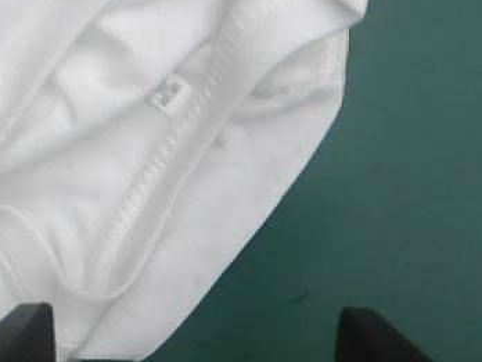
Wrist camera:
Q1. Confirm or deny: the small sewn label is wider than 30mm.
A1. no

